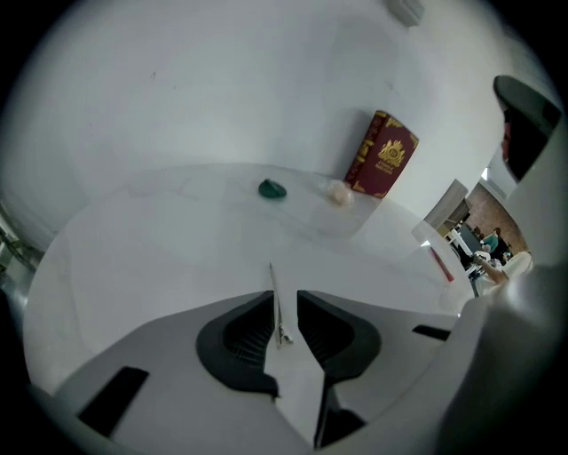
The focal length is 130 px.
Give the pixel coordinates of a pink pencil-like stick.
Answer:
[442,264]

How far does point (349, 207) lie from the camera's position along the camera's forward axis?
0.963 feet

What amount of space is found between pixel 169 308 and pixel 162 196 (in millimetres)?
199

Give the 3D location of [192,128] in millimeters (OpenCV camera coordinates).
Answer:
(-210, -225, 228)

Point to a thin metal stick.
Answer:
(277, 304)

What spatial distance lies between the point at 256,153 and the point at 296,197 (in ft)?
0.541

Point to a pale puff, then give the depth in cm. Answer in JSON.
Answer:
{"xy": [337, 192], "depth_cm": 28.3}

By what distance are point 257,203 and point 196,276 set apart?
148 mm

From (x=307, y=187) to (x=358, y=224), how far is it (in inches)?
5.46

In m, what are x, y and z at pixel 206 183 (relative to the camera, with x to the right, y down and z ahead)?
(-0.157, -0.088, 0.240)

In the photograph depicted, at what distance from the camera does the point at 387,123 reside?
0.228 m

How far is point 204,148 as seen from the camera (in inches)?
10.62

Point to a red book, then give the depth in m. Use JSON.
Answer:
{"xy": [381, 156], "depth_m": 0.291}

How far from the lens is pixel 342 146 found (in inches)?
12.99

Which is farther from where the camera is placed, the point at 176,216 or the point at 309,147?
the point at 309,147

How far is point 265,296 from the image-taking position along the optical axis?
93 mm

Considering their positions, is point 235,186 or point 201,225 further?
point 235,186

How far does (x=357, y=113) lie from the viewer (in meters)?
0.263

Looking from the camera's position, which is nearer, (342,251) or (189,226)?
(189,226)

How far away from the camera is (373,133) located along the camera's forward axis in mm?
259

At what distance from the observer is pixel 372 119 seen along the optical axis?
0.901 ft
